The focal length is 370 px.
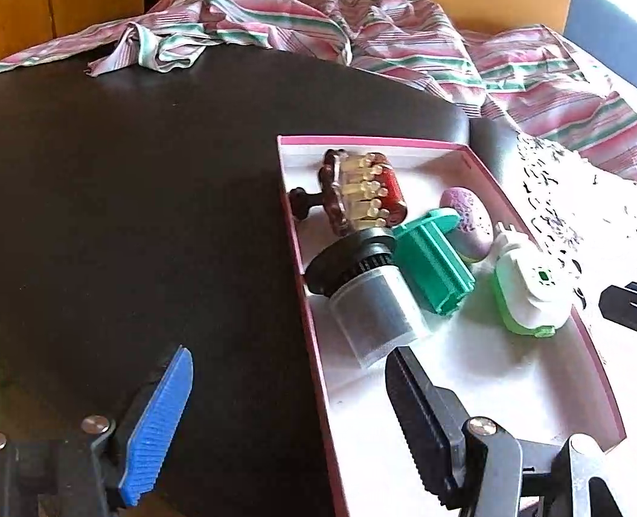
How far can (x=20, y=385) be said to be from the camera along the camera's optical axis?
0.161m

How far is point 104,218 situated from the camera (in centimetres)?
25.6

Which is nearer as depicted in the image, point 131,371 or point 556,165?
point 131,371

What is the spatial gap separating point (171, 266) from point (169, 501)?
15.1cm

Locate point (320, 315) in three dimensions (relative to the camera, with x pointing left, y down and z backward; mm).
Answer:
(-1, 34, -223)

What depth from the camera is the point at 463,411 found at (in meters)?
0.084

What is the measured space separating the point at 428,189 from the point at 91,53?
0.603m

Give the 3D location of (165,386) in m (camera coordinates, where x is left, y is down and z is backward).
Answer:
(0.042, 0.036, -0.092)

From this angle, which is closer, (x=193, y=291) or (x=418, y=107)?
(x=193, y=291)

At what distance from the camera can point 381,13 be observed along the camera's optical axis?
26.68 inches

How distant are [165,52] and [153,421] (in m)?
0.530

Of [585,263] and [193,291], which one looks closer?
[193,291]

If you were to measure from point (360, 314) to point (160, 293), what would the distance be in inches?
5.01

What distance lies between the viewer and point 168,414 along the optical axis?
0.092 m

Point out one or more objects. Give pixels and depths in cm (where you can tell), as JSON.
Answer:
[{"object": "black lid", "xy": [332, 262], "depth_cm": 19.5}, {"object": "pink-rimmed white box", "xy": [512, 383], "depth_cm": 20.7}, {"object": "striped pink cloth", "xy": [351, 30]}, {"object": "brown massage brush", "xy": [360, 190], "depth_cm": 23.5}]

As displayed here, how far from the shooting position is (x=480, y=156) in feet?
1.302

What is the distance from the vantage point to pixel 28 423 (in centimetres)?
14.8

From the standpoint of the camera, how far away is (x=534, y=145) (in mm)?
451
